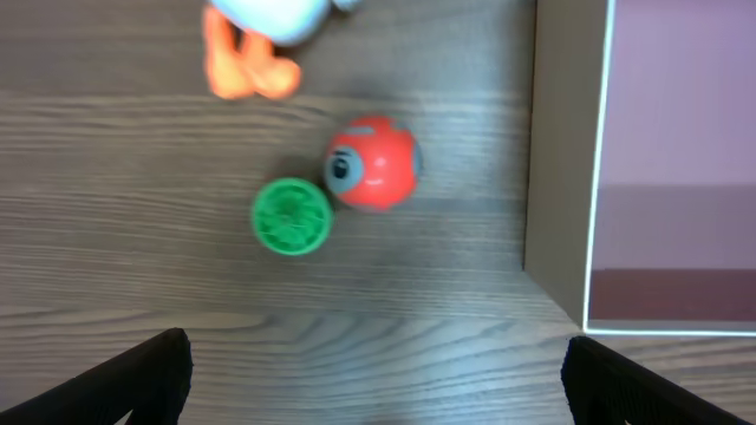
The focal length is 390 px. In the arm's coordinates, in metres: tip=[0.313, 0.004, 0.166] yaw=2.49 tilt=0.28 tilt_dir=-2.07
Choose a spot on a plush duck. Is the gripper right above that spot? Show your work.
Plush duck: at (277, 23)
Spot straight below the gripper: (389, 216)
Offset right in the image ≈ -0.063 m
Offset up in the image ≈ 0.115 m
Image right, in the arm's axes = (cos(yaw), sin(yaw)) = (cos(2.49), sin(2.49)) = (-0.795, 0.606)
Image up, in the arm's axes = (-sin(yaw), cos(yaw)) = (-0.606, -0.795)
Move = offset right · image right + offset up · image up = -0.063 · (-0.795, 0.606) + 0.115 · (-0.606, -0.795) = (-0.020, -0.130) m
Target = tip + move = (0.313, 0.004) + (-0.020, -0.130) = (0.293, -0.126) m
Length of the move = √((-0.020)² + (-0.130)²) = 0.132 m
Lined up (within 0.02 m)? 0.132 ≥ 0.02, so no
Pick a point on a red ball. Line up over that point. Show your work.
Red ball: at (373, 163)
Spot straight below the gripper: (389, 216)
Offset right in the image ≈ -0.009 m
Offset up in the image ≈ 0.040 m
Image right, in the arm's axes = (cos(yaw), sin(yaw)) = (cos(2.49), sin(2.49)) = (-0.795, 0.606)
Image up, in the arm's axes = (-sin(yaw), cos(yaw)) = (-0.606, -0.795)
Move = offset right · image right + offset up · image up = -0.009 · (-0.795, 0.606) + 0.040 · (-0.606, -0.795) = (-0.017, -0.037) m
Target = tip + move = (0.313, 0.004) + (-0.017, -0.037) = (0.296, -0.033) m
Length of the move = √((-0.017)² + (-0.037)²) = 0.041 m
Lined up before moving (within 0.02 m)? 0.041 ≥ 0.02, so no
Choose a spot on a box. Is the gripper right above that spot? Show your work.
Box: at (642, 234)
Spot straight below the gripper: (389, 216)
Offset right in the image ≈ 0.176 m
Offset up in the image ≈ -0.009 m
Image right, in the arm's axes = (cos(yaw), sin(yaw)) = (cos(2.49), sin(2.49)) = (-0.795, 0.606)
Image up, in the arm's axes = (-sin(yaw), cos(yaw)) = (-0.606, -0.795)
Move = offset right · image right + offset up · image up = 0.176 · (-0.795, 0.606) + (-0.009) · (-0.606, -0.795) = (-0.134, 0.114) m
Target = tip + move = (0.313, 0.004) + (-0.134, 0.114) = (0.179, 0.118) m
Length of the move = √((-0.134)² + 0.114²) = 0.176 m
Lined up (within 0.02 m)? 0.176 ≥ 0.02, so no
